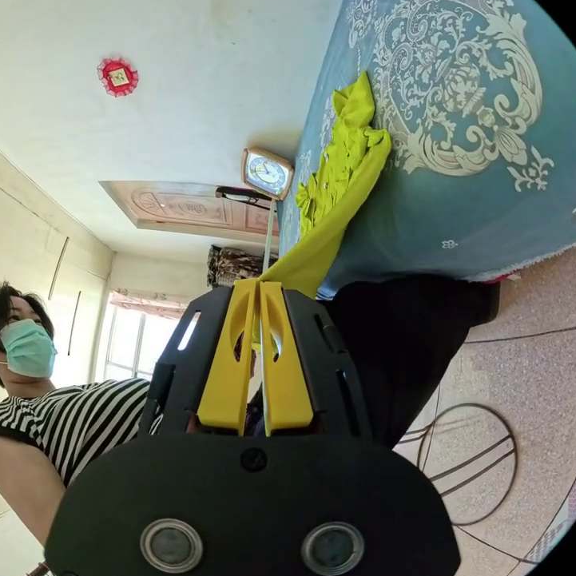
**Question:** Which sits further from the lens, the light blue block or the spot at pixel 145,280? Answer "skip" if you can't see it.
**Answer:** skip

**Question:** depth from camera for the clock
Report lengths in m. Answer "skip" if you can't see it.
**Answer:** 1.36 m

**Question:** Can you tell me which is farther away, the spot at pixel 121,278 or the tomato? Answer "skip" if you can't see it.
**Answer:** skip

**Question:** Let me know the depth of the spot at pixel 282,454. Report lengths in m.
**Answer:** 0.05 m

